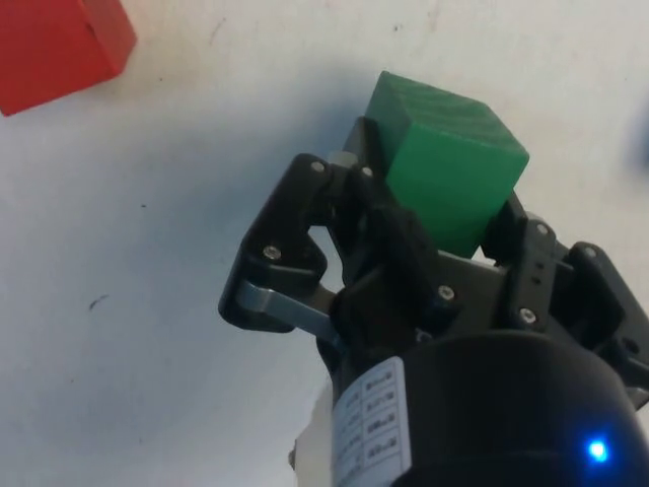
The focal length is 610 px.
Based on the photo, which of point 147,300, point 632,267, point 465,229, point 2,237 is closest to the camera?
point 465,229

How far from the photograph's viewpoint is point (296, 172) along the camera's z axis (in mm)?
188

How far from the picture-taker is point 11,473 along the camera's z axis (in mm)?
440

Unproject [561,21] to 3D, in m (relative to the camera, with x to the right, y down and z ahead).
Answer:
(0.110, -0.109, 0.292)

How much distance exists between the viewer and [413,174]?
20.0 cm

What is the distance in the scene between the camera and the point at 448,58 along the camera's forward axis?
11.69 inches

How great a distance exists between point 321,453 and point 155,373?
14.3 cm

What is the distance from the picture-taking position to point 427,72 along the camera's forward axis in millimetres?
300

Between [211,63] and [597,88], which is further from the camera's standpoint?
[597,88]

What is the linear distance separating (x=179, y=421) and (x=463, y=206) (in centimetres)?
29.4

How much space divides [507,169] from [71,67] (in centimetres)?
16.3

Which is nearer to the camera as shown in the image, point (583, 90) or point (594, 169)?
point (583, 90)

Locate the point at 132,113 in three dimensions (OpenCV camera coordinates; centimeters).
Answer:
(-9.3, -6.7, 29.6)

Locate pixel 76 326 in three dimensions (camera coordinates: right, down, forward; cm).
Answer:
(-14.8, 4.2, 36.7)

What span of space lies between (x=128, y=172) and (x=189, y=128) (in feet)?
0.132

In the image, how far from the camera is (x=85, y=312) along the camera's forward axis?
1.189ft

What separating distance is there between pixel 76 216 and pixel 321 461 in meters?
0.259

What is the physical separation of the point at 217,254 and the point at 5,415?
0.190 meters

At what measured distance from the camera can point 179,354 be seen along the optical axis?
39.0 centimetres

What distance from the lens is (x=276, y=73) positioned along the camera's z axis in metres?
0.292

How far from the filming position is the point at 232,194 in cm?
32.7

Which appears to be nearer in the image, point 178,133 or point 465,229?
point 465,229

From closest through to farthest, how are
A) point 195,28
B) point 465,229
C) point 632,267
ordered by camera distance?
point 465,229
point 195,28
point 632,267
